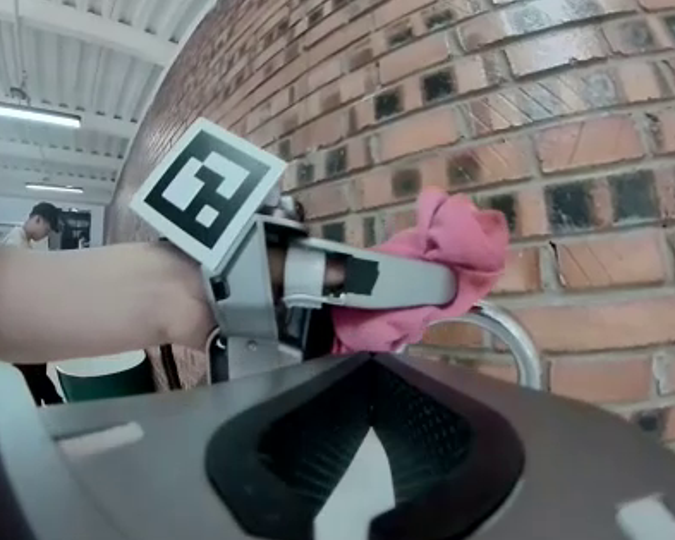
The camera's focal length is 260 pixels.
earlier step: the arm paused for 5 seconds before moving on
I want the one farther from the camera, the spot near (519, 346) or the point at (189, 98). The point at (189, 98)
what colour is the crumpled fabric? bright pink
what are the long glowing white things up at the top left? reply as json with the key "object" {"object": "ceiling lights"}
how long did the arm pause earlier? it paused for 5 seconds.
farther from camera: the cloth near (438, 246) than the point at (524, 171)? No
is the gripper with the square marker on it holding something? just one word yes
